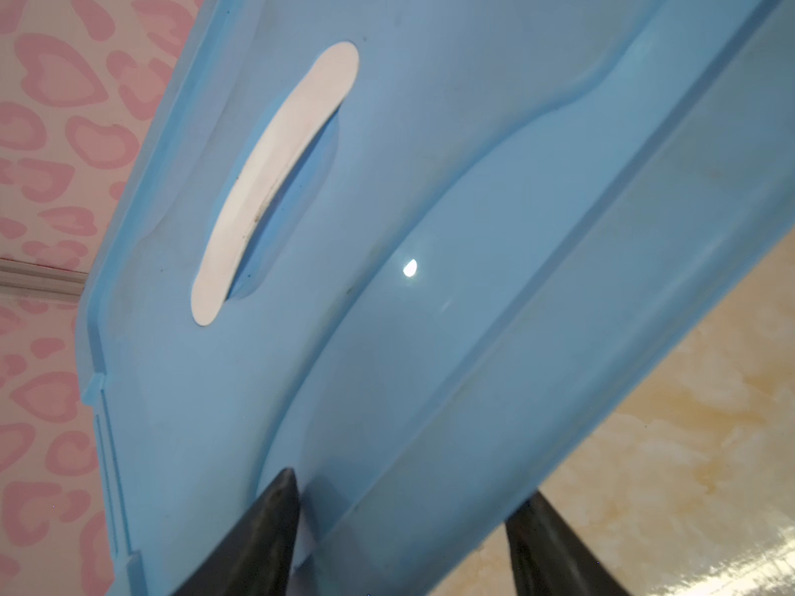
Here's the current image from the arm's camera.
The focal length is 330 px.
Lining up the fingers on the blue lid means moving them 4 cm to the right and 8 cm up.
